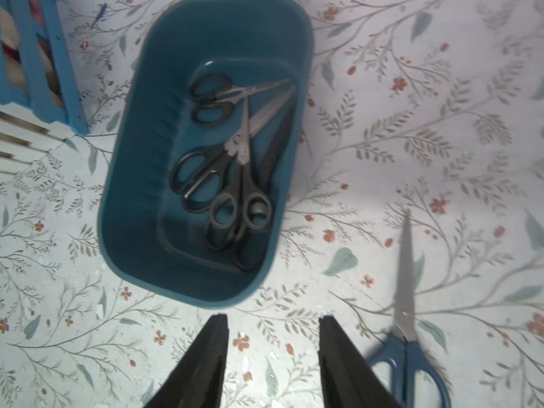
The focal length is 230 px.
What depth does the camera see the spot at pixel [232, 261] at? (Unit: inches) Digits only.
9.3

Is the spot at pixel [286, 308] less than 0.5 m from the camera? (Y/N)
Y

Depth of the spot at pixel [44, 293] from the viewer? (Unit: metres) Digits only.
0.294

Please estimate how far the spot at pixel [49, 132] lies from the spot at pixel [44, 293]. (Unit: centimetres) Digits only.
19.6

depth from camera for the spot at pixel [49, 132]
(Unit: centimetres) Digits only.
29.7

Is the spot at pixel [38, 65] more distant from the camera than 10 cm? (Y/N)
Y

